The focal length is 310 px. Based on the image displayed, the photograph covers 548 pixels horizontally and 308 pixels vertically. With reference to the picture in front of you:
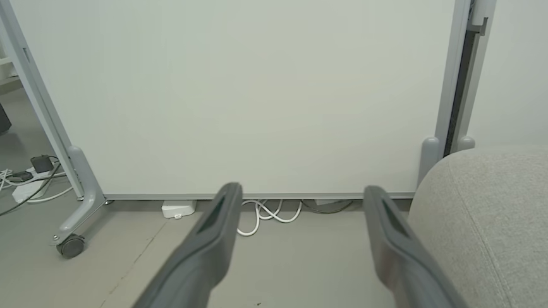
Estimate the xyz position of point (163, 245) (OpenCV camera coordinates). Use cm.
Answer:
(-29.6, 24.6, 84.4)

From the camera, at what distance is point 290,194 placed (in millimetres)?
855

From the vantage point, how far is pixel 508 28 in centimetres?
57.2

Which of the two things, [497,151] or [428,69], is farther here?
[428,69]

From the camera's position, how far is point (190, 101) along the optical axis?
77.4 centimetres

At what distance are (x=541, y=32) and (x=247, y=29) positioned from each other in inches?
23.35

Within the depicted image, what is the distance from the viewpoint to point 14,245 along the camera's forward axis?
0.923 metres

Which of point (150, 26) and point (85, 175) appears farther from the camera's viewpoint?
point (85, 175)

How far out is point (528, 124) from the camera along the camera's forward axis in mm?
650

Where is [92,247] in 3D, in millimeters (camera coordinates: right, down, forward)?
(-498, 257, 874)

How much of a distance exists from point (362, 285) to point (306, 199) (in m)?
0.286

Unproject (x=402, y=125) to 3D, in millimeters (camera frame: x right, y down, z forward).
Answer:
(304, -68, 710)

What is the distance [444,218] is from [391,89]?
390mm

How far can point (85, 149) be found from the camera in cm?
89.8

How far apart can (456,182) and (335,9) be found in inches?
16.45

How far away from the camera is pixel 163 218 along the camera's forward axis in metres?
0.955

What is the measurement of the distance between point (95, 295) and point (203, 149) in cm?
42.3

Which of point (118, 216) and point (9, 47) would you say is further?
point (118, 216)

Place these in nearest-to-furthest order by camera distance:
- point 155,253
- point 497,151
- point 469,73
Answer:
point 497,151 < point 469,73 < point 155,253

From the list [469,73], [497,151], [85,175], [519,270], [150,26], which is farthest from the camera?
[85,175]

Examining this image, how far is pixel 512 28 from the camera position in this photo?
1.875ft

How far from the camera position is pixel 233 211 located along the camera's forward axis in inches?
3.76

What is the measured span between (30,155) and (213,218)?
1835 mm
